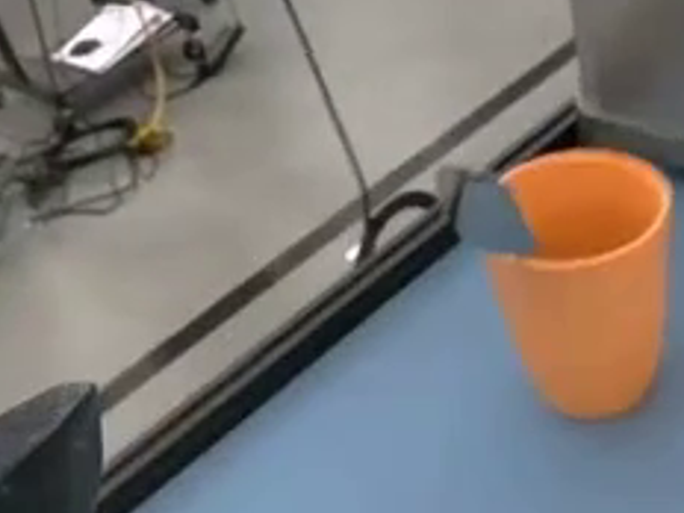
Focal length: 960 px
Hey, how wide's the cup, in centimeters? 6.9
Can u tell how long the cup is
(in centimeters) 11.9
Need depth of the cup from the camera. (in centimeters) 37.4
